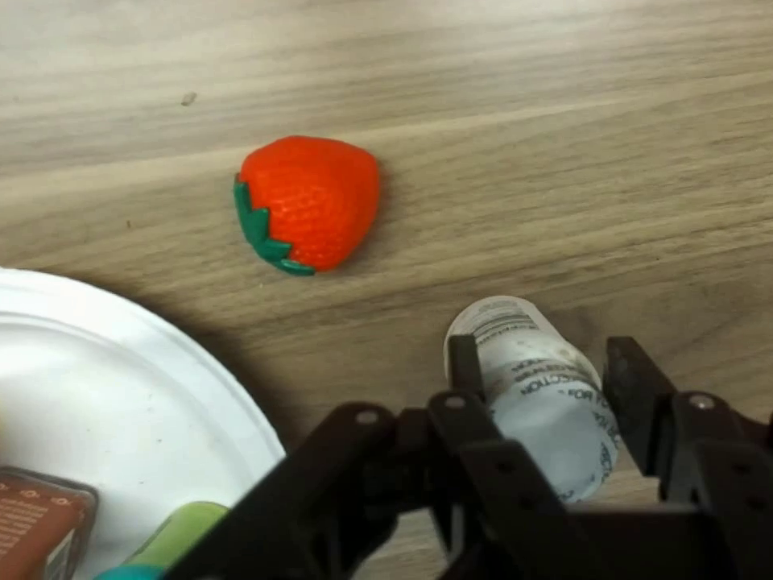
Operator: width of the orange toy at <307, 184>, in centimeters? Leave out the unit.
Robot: 4.5
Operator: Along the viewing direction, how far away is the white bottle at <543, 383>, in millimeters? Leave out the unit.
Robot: 155
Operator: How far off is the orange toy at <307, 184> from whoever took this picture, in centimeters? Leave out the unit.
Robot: 18.3
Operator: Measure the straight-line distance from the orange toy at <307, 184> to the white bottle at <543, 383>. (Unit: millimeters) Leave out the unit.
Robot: 94
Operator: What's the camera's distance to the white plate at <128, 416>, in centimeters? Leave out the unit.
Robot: 23.6
